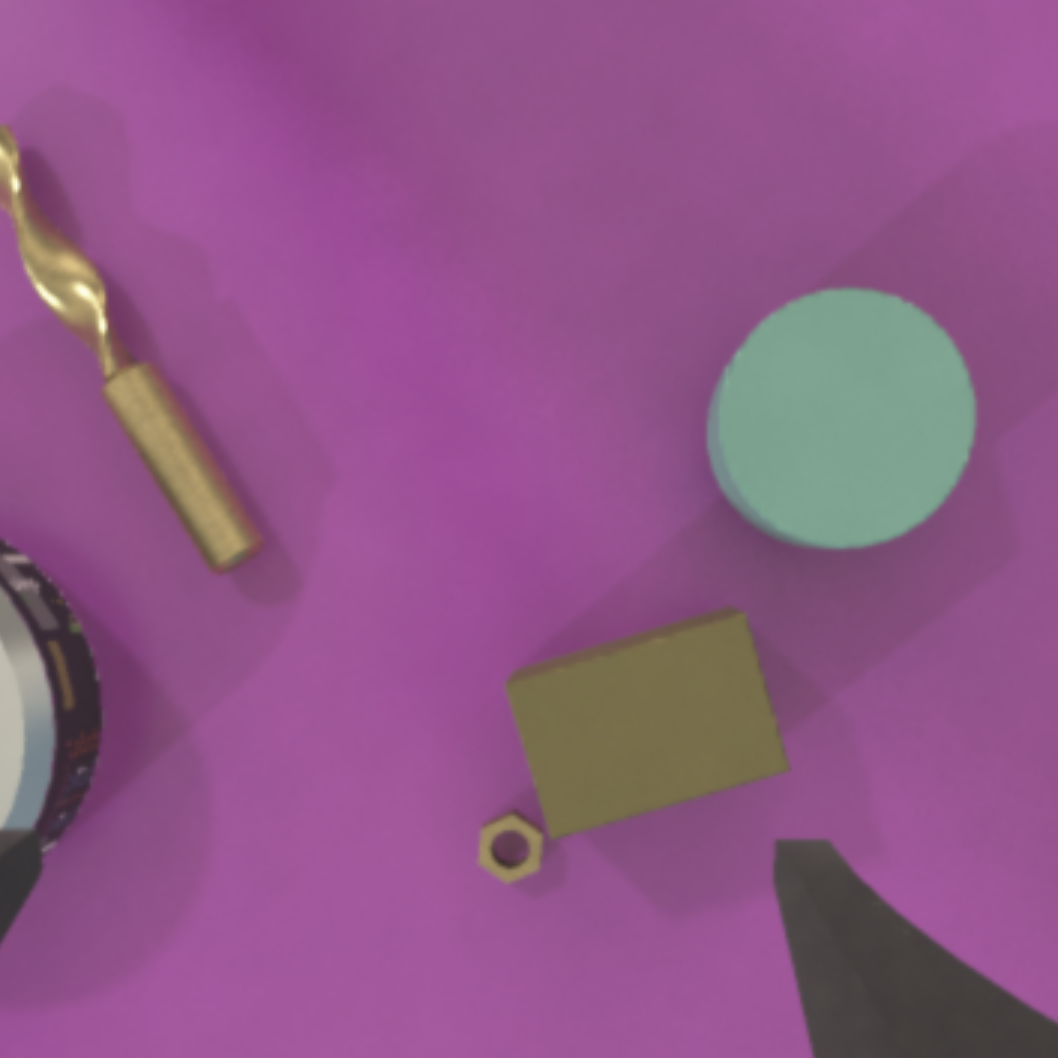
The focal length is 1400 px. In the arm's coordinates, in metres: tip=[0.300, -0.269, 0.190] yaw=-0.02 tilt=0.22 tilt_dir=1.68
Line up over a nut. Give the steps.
Nut: at (496, 861)
Going straight down, the gripper lands at: (503, 699)
Offset right in the picture ≈ 0.000 m
Offset up in the picture ≈ -0.034 m
Picture right, in the arm's axes = (cos(yaw), sin(yaw)) = (cos(-0.02), sin(-0.02)) = (1.000, -0.020)
Picture up, in the arm's axes = (-sin(yaw), cos(yaw)) = (0.020, 1.000)
Move = offset right · picture right + offset up · picture up = 0.000 · (1.000, -0.020) + (-0.034) · (0.020, 1.000) = (-0.001, -0.034) m
Target = tip + move = (0.300, -0.269) + (-0.001, -0.034) = (0.299, -0.303) m
Length of the move = √((-0.001)² + (-0.034)²) = 0.034 m
Lined up before the move (within 0.02 m)? 0.034 ≥ 0.02, so no
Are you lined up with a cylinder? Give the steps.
Cylinder: at (840, 421)
Going straight down, the gripper lands at: (503, 699)
Offset right in the picture ≈ 0.065 m
Offset up in the picture ≈ 0.057 m
Picture right, in the arm's axes = (cos(yaw), sin(yaw)) = (cos(-0.02), sin(-0.02)) = (1.000, -0.020)
Picture up, in the arm's axes = (-sin(yaw), cos(yaw)) = (0.020, 1.000)
Move = offset right · picture right + offset up · picture up = 0.065 · (1.000, -0.020) + 0.057 · (0.020, 1.000) = (0.066, 0.056) m
Target = tip + move = (0.300, -0.269) + (0.066, 0.056) = (0.366, -0.213) m
Length of the move = √(0.066² + 0.056²) = 0.087 m
Lined up (within 0.02 m)? 0.087 ≥ 0.02, so no
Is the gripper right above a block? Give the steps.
Block: at (645, 720)
Going straight down, the gripper lands at: (503, 699)
Offset right in the picture ≈ 0.030 m
Offset up in the picture ≈ 0.001 m
Picture right, in the arm's axes = (cos(yaw), sin(yaw)) = (cos(-0.02), sin(-0.02)) = (1.000, -0.020)
Picture up, in the arm's axes = (-sin(yaw), cos(yaw)) = (0.020, 1.000)
Move = offset right · picture right + offset up · picture up = 0.030 · (1.000, -0.020) + 0.001 · (0.020, 1.000) = (0.030, 0.000) m
Target = tip + move = (0.300, -0.269) + (0.030, 0.000) = (0.330, -0.269) m
Length of the move = √(0.030² + 0.000²) = 0.030 m
Lined up (within 0.02 m)? 0.030 ≥ 0.02, so no
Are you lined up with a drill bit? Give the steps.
Drill bit: at (124, 376)
Going straight down, the gripper lands at: (503, 699)
Offset right in the picture ≈ -0.075 m
Offset up in the picture ≈ 0.065 m
Picture right, in the arm's axes = (cos(yaw), sin(yaw)) = (cos(-0.02), sin(-0.02)) = (1.000, -0.020)
Picture up, in the arm's axes = (-sin(yaw), cos(yaw)) = (0.020, 1.000)
Move = offset right · picture right + offset up · picture up = -0.075 · (1.000, -0.020) + 0.065 · (0.020, 1.000) = (-0.074, 0.067) m
Target = tip + move = (0.300, -0.269) + (-0.074, 0.067) = (0.226, -0.202) m
Length of the move = √((-0.074)² + 0.067²) = 0.100 m
Lined up (within 0.02 m)? 0.100 ≥ 0.02, so no
